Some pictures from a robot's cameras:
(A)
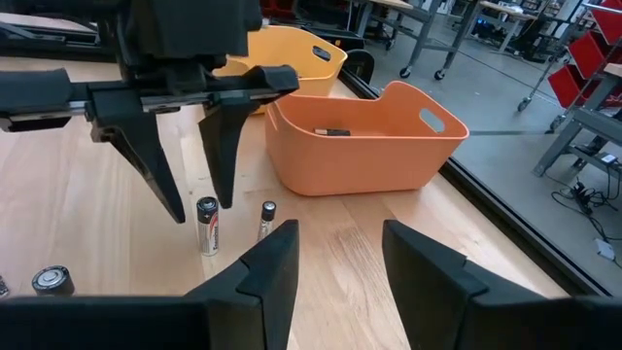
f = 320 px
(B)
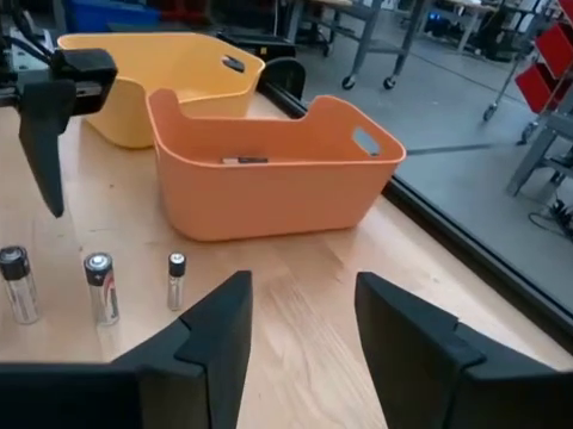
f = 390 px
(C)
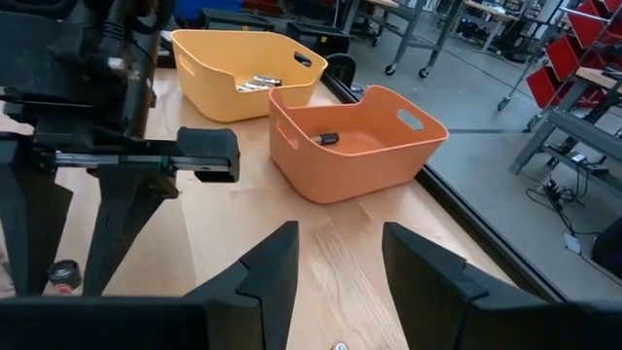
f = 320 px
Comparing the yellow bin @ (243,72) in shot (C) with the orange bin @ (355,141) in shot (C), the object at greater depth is the yellow bin.
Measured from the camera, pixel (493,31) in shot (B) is 522.4 cm away.
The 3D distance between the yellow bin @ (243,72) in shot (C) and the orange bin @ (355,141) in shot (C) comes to 23.2 cm.
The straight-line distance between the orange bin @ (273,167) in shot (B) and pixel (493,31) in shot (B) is 614.6 cm.
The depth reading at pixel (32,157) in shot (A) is 27.7 cm.
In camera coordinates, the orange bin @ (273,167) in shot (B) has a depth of 26.4 cm.
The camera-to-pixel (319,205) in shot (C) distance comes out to 34.6 cm.
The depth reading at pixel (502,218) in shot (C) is 197.0 cm.
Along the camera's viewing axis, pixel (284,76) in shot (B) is 62.8 cm out.
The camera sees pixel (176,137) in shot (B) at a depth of 35.8 cm.
